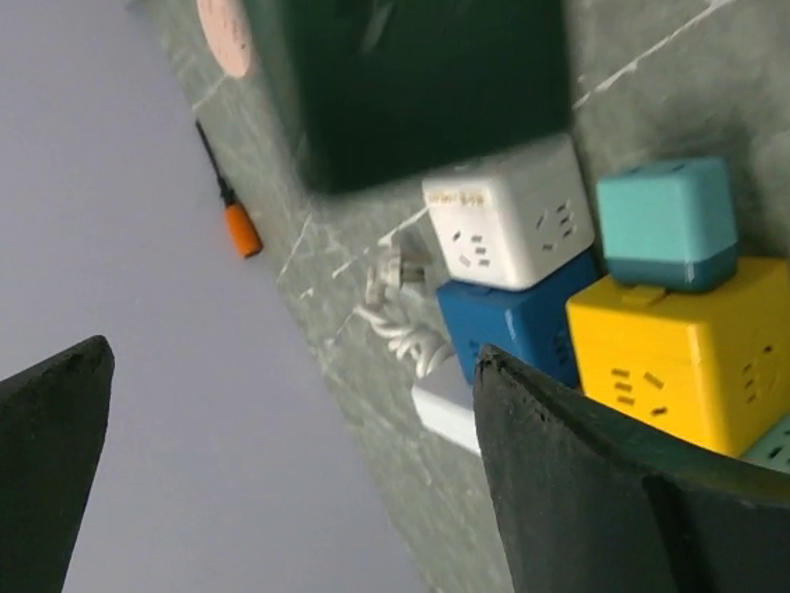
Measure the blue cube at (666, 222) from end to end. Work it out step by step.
True size ≈ 4.7 cm
Edge pixels: (659, 163), (676, 289)
Apparent size = √((676 - 659)² + (289 - 163)²) = 127 px
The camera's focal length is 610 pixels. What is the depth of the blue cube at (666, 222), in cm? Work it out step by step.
Depth = focal length · true size / apparent size = 610 · 4.7 / 127 = 22.6 cm
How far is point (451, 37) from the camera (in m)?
0.103
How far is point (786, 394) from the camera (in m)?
0.229
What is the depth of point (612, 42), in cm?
25.2
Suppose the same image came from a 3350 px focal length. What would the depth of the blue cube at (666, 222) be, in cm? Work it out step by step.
Depth = focal length · true size / apparent size = 3350 · 4.7 / 127 = 124.0 cm
